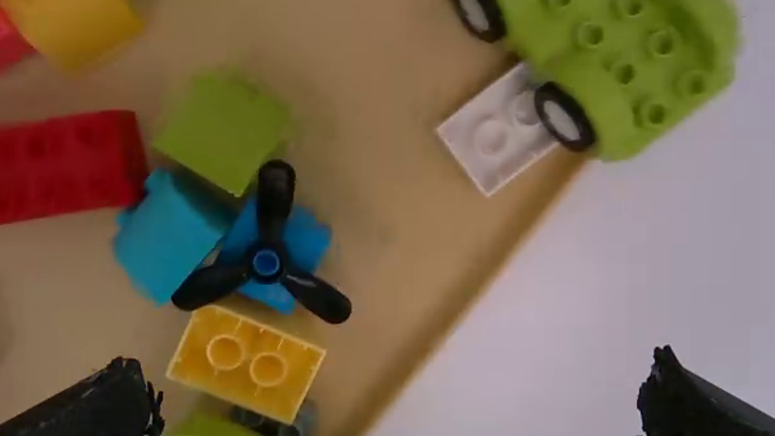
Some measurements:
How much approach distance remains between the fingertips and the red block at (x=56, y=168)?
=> around 8.3 cm
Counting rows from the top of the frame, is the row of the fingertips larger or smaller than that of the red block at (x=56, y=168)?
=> larger
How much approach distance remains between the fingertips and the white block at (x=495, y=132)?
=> around 10.9 cm
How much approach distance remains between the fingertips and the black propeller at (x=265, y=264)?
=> around 7.2 cm
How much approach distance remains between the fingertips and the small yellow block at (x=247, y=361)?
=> around 6.7 cm
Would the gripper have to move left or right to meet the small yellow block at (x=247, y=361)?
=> left
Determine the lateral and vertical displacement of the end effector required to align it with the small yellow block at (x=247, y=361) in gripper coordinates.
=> 5.1 cm to the left / 5.6 cm down
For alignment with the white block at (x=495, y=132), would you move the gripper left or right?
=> right
